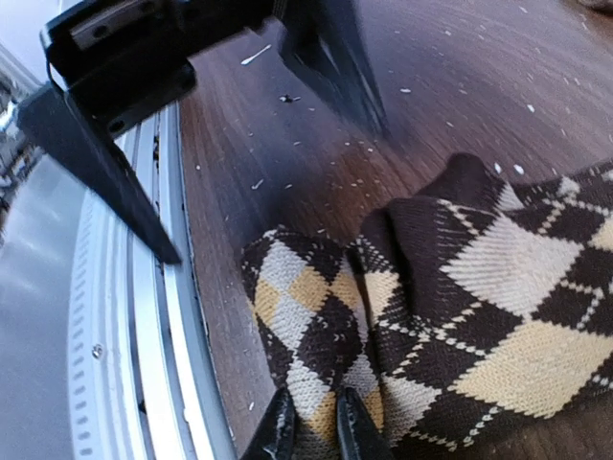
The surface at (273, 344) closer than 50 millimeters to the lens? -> No.
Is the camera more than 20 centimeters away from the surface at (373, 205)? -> No.
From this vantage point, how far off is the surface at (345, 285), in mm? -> Around 102 millimeters.
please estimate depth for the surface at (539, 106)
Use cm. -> Around 13 centimeters.
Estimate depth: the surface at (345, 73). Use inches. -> Around 5 inches.
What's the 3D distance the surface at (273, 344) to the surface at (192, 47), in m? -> Around 0.13 meters.
